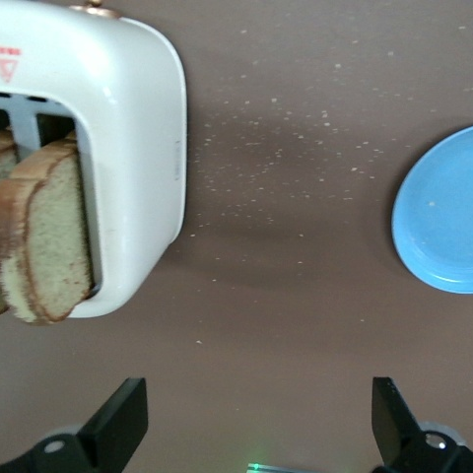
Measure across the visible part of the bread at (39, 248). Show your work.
Actual span ≈ 10.1 cm
Opposite edges: (29, 157), (48, 322)
Span in pixels = √((48 - 29)² + (322 - 157)²) = 166 px
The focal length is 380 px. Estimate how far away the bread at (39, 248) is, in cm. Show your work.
Depth = focal length · actual span / span in pixels = 380 · 10.1 / 166 = 23.1 cm
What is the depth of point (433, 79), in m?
0.375
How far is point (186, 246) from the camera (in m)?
0.457
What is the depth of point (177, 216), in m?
0.402
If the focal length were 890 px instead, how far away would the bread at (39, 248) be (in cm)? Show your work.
Depth = focal length · actual span / span in pixels = 890 · 10.1 / 166 = 54.2 cm
